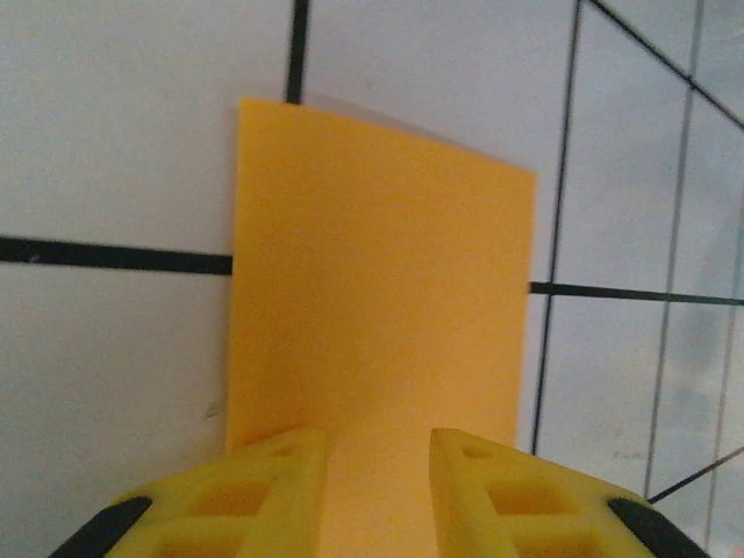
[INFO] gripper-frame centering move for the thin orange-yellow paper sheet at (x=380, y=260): right 0.1 cm, up 2.8 cm
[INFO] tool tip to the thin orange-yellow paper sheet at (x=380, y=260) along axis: 3.1 cm
